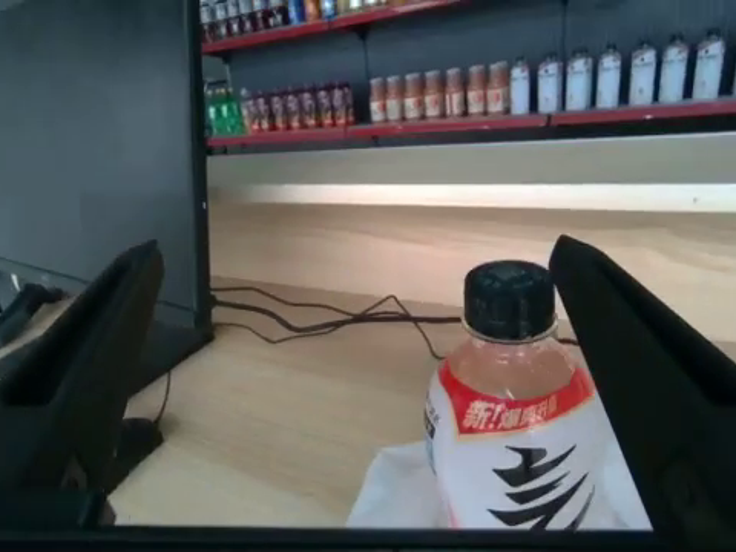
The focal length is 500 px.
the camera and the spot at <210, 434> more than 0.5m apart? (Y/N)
N
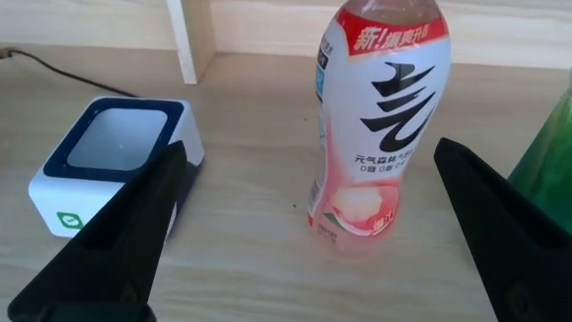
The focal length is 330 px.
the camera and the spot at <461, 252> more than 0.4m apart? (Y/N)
N
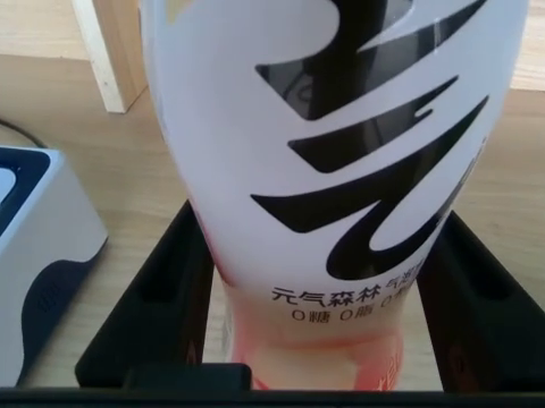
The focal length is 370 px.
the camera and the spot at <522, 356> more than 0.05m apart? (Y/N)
Y
